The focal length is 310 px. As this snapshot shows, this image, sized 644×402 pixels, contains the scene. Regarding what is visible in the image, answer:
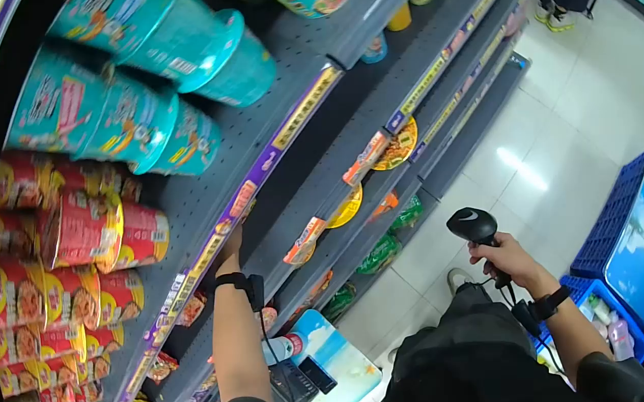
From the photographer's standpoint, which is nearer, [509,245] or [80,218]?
[80,218]

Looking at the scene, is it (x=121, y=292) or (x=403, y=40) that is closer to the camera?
(x=121, y=292)

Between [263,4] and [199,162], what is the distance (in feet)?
1.002

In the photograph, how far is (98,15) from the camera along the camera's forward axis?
0.208 metres

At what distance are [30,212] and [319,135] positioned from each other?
65.2 centimetres

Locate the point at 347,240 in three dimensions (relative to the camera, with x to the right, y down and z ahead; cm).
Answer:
(7.9, 11.9, 94.5)

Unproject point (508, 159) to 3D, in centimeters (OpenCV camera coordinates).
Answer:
(90.0, -21.3, 130.7)

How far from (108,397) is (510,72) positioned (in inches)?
77.74

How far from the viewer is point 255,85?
16.25 inches

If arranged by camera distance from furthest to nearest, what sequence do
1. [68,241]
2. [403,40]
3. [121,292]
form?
[403,40], [121,292], [68,241]

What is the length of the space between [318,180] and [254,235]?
211 mm

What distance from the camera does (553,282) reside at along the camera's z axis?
390mm

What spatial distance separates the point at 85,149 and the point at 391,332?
4.835 feet

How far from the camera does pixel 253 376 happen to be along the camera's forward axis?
38.0cm

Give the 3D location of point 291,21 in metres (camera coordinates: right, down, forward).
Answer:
(-0.046, -0.293, 0.446)

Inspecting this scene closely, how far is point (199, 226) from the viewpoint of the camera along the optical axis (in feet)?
1.509

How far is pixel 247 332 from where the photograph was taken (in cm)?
44.1

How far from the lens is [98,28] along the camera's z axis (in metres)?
0.221

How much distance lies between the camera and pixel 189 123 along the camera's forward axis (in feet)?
1.295

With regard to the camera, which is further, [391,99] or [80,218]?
[391,99]

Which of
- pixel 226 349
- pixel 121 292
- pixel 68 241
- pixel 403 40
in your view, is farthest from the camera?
pixel 403 40

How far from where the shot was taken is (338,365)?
1.030 meters

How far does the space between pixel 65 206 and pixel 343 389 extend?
3.483ft
